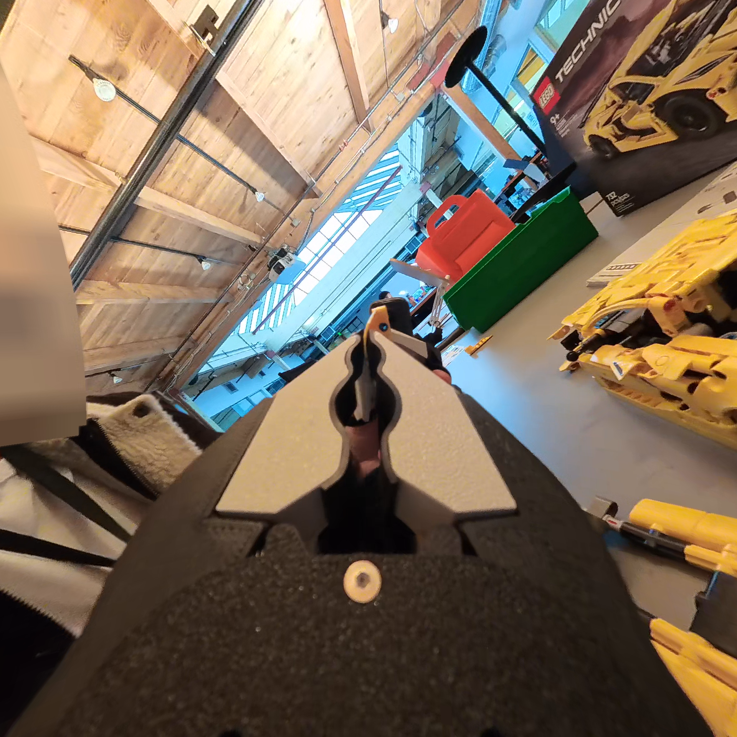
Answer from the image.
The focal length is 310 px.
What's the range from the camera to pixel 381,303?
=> 0.35 meters
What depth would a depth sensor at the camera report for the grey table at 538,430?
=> 0.26 meters
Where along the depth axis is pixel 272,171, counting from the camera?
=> 4.25 meters
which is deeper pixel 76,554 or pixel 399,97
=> pixel 399,97
